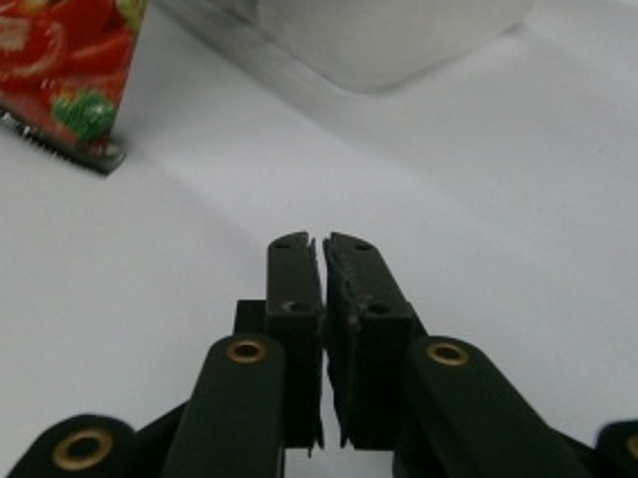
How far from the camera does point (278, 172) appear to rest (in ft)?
0.65

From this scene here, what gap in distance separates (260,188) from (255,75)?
80mm

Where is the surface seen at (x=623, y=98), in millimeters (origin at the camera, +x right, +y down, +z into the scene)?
(135, -63, 233)

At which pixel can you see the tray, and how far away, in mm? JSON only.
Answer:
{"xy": [391, 19], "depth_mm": 206}

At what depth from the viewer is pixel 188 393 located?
0.14 metres

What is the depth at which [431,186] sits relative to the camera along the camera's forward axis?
7.65 inches

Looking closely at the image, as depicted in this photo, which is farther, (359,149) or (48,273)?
(359,149)

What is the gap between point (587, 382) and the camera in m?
0.14

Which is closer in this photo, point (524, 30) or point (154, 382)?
point (154, 382)

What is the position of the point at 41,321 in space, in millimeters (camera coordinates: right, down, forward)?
(-91, 27, 151)

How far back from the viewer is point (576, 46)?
0.855ft

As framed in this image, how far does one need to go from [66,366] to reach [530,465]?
5.29 inches

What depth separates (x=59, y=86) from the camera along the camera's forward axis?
18.9 centimetres

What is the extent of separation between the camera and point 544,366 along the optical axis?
0.15m

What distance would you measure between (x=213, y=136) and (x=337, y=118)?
0.06 meters

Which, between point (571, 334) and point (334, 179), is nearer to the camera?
point (571, 334)

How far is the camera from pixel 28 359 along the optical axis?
0.467 ft

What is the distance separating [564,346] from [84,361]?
0.472 feet
